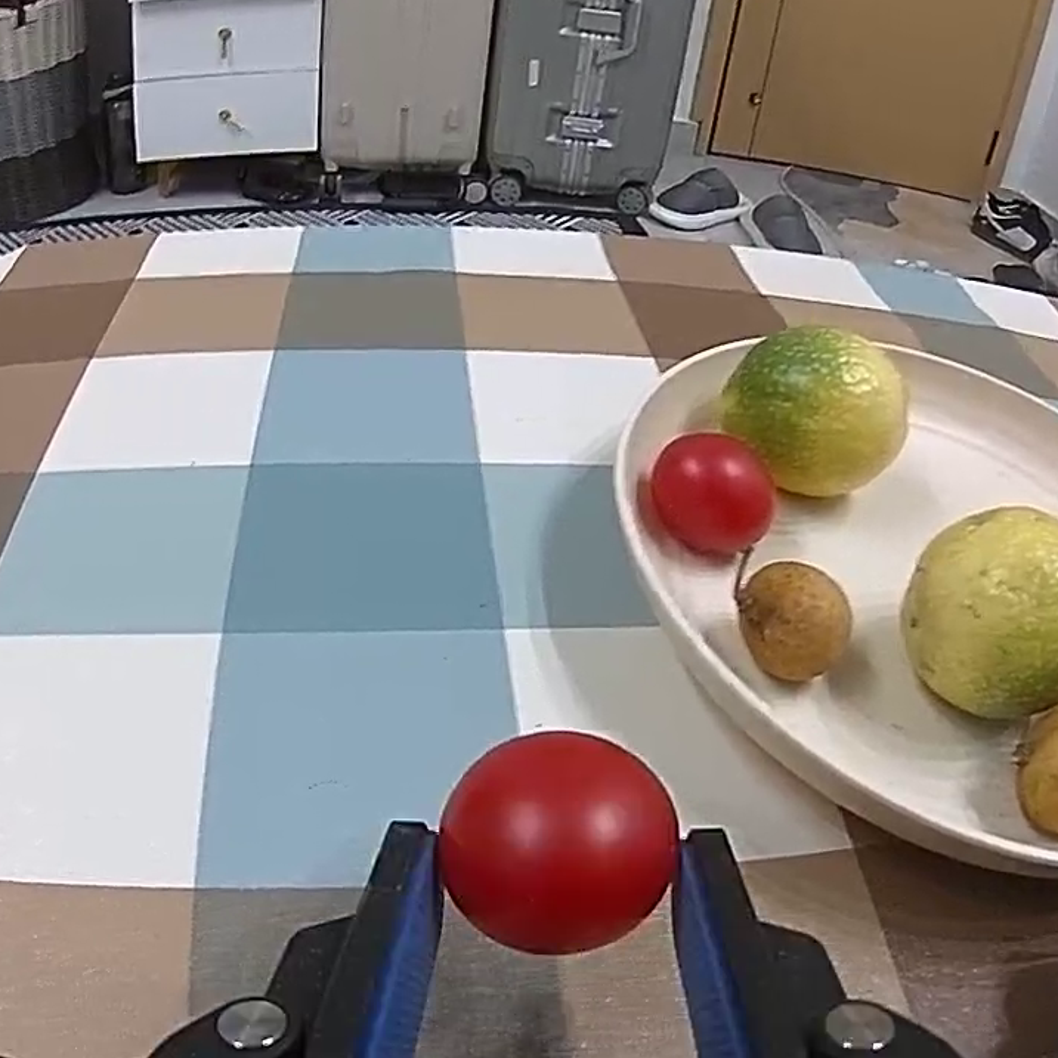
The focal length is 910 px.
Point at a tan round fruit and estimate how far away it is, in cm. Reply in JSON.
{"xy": [789, 606], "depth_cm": 19.1}
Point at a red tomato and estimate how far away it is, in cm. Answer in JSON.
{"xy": [560, 834], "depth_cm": 11.0}
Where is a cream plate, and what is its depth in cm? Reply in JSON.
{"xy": [863, 733], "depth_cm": 19.6}
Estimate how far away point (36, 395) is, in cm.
25.5
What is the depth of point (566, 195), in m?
1.57
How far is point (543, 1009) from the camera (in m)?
0.15
